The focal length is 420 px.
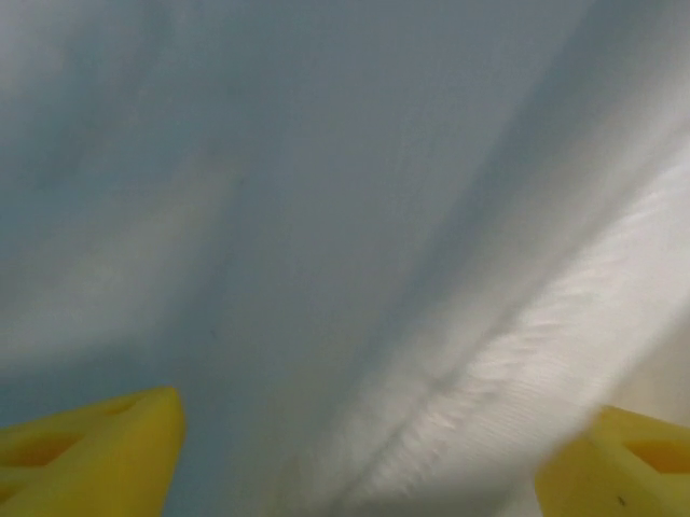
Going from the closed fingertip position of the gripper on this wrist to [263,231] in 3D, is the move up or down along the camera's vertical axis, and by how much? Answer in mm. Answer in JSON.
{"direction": "up", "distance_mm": 43}

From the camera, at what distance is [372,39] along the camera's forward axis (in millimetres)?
158

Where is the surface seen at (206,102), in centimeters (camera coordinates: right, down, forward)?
(-4.6, -5.2, 13.9)

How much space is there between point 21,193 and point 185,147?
0.049 m

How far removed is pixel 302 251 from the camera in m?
0.135

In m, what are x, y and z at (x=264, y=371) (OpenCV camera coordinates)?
(-0.024, 0.034, 0.124)

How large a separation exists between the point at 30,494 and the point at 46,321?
0.075m

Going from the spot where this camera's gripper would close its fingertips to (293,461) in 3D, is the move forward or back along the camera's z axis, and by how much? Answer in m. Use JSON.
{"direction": "forward", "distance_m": 0.027}

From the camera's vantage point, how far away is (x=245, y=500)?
11.6cm

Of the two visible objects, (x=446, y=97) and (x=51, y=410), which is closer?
(x=51, y=410)

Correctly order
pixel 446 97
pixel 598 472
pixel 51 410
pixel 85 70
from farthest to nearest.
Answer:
pixel 446 97, pixel 85 70, pixel 51 410, pixel 598 472

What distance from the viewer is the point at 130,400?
0.083 metres

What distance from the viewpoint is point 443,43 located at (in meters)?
0.164

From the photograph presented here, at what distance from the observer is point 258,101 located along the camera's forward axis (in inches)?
5.62

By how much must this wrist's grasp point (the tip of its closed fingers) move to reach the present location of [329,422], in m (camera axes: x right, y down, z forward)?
(-0.006, 0.014, 0.031)

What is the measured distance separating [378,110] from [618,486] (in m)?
0.128

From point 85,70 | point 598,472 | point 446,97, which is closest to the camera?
point 598,472

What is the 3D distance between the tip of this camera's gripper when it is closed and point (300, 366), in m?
0.037

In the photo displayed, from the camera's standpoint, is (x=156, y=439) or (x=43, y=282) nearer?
(x=156, y=439)

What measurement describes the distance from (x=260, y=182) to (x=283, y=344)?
0.052 metres

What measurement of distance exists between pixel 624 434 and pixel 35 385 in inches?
5.42

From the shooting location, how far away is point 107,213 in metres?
0.125

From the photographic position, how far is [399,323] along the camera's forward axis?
13.3 cm

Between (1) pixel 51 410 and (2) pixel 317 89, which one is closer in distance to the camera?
(1) pixel 51 410

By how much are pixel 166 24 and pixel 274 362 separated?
0.119 meters

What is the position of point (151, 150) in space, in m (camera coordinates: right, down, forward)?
(-0.061, -0.034, 0.132)

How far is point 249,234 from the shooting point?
0.435ft
